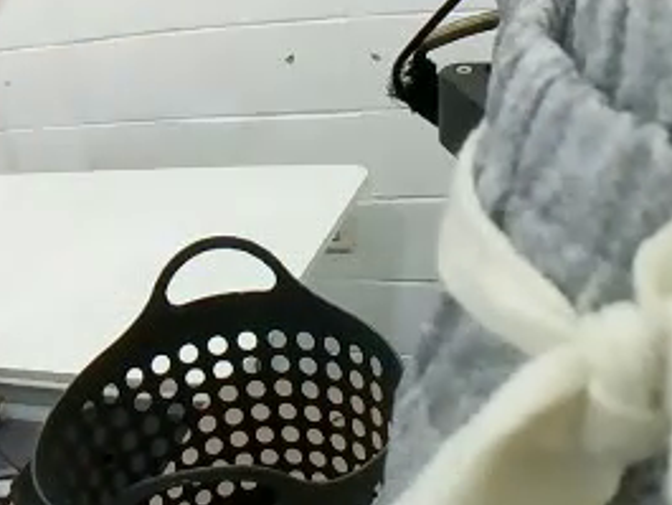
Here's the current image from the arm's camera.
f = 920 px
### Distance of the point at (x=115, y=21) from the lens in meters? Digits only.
1.8

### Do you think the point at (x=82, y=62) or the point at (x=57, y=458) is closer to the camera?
point at (x=57, y=458)

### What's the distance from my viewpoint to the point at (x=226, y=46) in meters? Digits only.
1.8

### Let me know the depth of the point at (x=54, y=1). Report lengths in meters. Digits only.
1.8

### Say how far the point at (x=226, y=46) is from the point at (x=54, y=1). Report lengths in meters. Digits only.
0.4

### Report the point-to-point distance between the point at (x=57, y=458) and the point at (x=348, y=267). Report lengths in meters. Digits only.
1.4

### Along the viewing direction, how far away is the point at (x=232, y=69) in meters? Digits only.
1.8

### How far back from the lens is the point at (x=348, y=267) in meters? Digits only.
1.9

